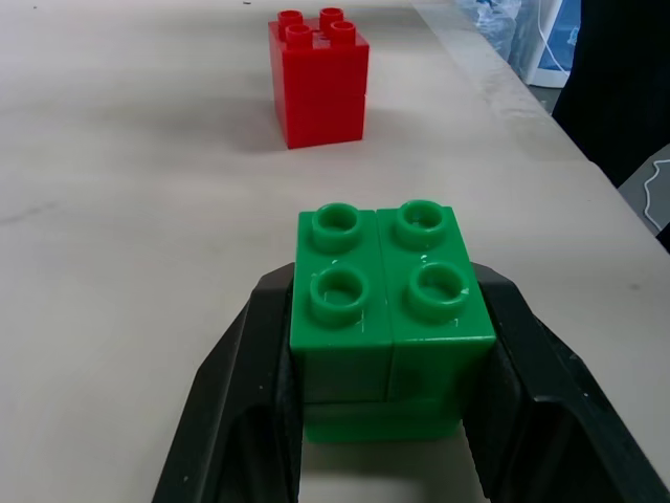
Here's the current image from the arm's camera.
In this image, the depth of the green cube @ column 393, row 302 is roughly 2.8 in.
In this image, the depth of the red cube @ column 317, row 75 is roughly 5.8 in.
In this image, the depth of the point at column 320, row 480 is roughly 3.0 in.
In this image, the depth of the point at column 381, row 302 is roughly 2.8 in.
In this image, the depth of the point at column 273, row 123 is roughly 6.9 in.
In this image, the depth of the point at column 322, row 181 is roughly 5.9 in.
